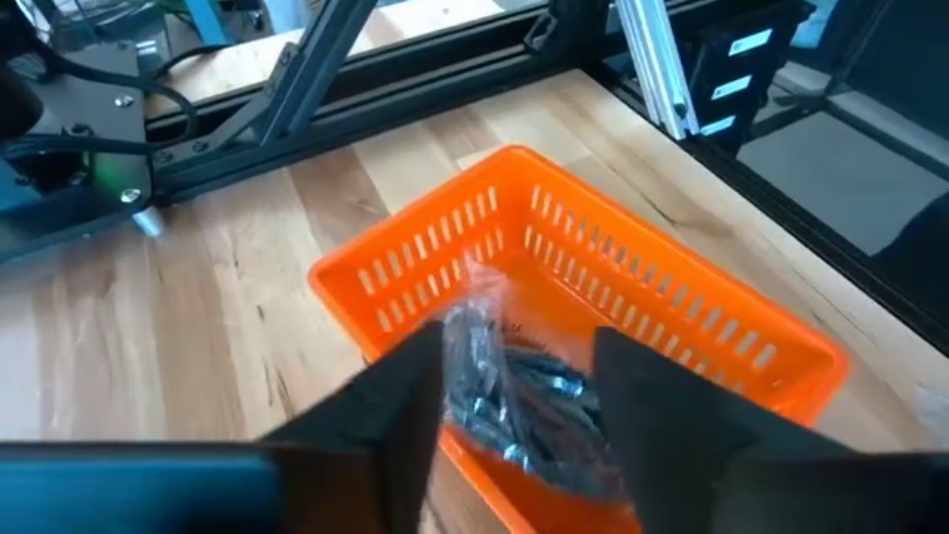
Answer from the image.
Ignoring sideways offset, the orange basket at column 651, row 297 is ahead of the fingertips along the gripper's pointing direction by 3.0 inches.
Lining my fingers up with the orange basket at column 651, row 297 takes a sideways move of 2.3 inches right.
